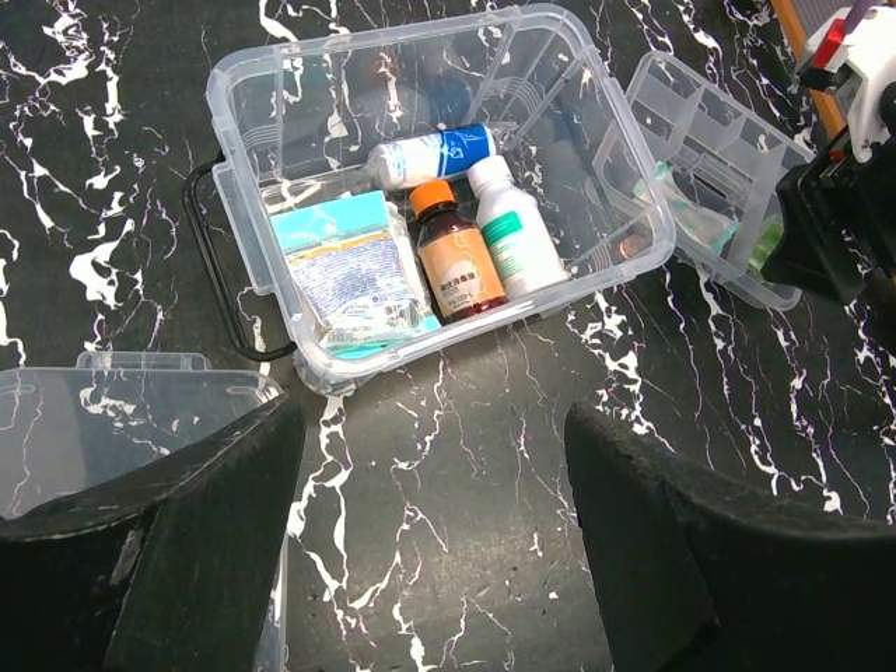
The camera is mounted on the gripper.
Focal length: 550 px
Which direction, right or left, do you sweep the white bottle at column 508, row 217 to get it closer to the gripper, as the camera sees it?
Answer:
Left
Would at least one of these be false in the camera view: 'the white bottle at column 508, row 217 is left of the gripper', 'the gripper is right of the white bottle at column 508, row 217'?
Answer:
Yes
